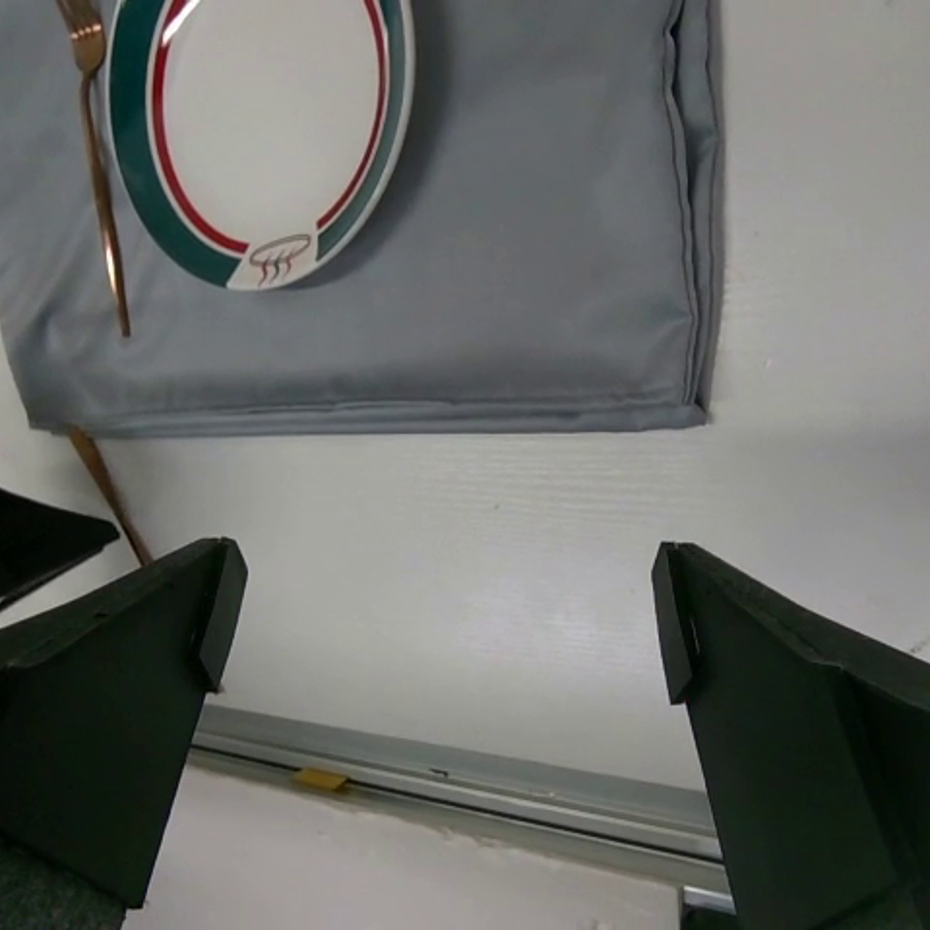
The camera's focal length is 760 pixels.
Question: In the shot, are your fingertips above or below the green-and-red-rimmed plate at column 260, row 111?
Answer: Below

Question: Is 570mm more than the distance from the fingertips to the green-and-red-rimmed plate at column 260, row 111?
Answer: Yep

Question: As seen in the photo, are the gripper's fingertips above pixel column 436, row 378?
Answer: Nope

